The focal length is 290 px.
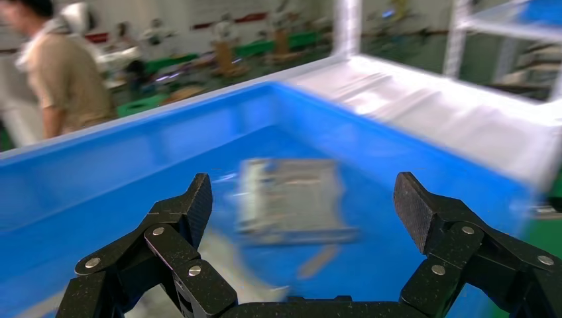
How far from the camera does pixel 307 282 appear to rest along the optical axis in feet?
0.919

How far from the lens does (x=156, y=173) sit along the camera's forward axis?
16.43 inches

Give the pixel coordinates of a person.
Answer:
(59, 73)

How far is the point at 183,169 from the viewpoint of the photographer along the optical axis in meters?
0.424

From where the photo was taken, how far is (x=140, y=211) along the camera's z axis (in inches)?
14.06

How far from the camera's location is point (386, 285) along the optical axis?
27.3cm

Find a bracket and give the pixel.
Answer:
(291, 199)
